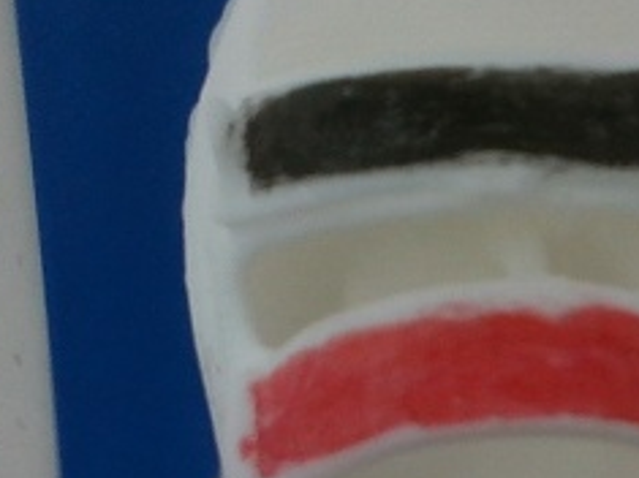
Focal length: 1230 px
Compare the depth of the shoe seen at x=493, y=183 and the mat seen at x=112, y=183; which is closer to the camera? shoe
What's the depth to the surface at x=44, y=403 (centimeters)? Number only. 24.9
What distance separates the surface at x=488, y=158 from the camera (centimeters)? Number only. 9.9
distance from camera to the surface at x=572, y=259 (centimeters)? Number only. 10.1
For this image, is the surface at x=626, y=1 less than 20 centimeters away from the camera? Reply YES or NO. YES
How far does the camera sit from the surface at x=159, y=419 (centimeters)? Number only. 24.8
